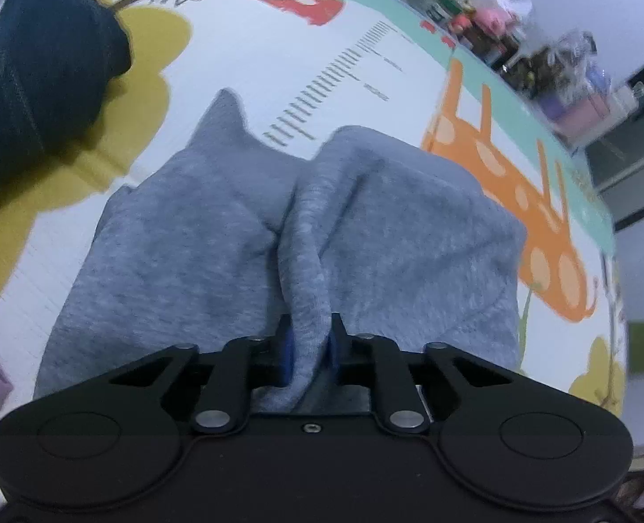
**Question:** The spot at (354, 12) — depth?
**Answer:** approx. 37.2cm

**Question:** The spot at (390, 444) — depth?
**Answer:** approx. 5.1cm

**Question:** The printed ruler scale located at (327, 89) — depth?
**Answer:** approx. 27.0cm

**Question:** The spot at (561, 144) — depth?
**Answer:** approx. 54.5cm

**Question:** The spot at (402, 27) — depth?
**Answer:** approx. 41.2cm

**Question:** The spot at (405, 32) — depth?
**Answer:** approx. 40.8cm

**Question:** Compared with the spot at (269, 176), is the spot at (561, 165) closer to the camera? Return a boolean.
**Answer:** false

